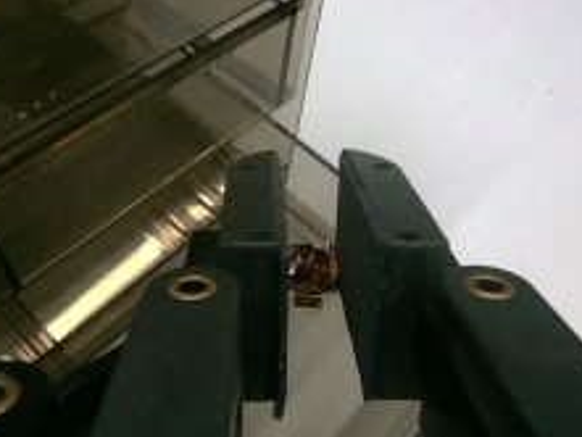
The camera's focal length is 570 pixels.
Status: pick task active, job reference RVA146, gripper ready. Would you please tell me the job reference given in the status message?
RVA146
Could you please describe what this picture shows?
A dark two-jawed gripper is positioned around a small, shiny copper-coloured object, with a clear, glossy container-like structure to the left and a pale surface to the right.
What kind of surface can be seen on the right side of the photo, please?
A plain, pale surface
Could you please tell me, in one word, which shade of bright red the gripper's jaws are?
Black
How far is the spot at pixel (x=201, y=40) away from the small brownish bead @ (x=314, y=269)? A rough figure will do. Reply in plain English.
As the crow flies, the spot at pixel (x=201, y=40) to the small brownish bead @ (x=314, y=269) is 5cm.
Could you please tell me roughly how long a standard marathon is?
A standard marathon is about 42.2 kilometres long.
